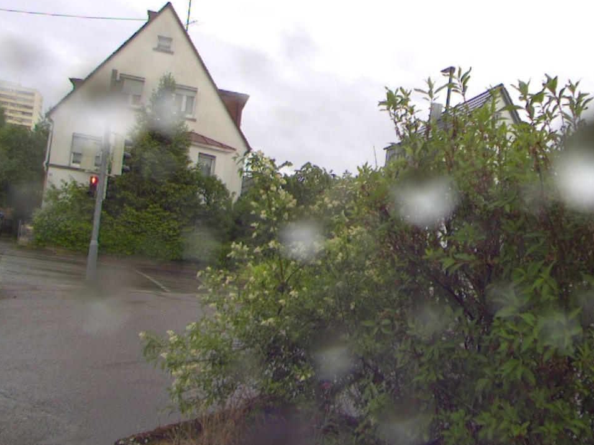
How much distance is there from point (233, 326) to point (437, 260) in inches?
278

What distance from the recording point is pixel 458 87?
2388 millimetres

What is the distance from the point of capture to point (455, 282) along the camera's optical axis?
2161 mm

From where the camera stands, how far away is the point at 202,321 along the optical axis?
902 centimetres

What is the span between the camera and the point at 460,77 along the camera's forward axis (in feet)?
7.84

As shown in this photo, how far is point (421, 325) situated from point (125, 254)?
76.8ft

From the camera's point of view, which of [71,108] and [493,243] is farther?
[71,108]

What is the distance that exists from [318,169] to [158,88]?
14566mm

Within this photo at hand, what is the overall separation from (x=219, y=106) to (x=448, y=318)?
27220mm

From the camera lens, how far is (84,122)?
90.7 ft

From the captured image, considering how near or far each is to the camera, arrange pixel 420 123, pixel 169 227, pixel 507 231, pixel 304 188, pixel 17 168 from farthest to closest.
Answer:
pixel 304 188 > pixel 17 168 > pixel 169 227 > pixel 420 123 > pixel 507 231

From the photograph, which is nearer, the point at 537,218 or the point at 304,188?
the point at 537,218

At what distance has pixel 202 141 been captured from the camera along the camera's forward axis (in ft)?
92.6

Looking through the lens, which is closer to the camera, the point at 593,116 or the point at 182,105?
the point at 593,116

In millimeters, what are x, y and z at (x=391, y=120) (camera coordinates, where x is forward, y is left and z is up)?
(2636, -408, 421)

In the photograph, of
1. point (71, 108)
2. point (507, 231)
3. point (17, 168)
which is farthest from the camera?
point (17, 168)

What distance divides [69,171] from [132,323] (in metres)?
20.9

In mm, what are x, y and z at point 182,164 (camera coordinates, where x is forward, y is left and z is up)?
(25954, 4638, 2281)

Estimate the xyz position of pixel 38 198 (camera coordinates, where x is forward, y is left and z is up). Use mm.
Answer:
(31409, 12491, 1081)

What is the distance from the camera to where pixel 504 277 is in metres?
2.19

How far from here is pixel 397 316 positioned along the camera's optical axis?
2.69 metres

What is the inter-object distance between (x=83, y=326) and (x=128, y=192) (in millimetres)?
18022

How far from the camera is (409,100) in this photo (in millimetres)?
2522
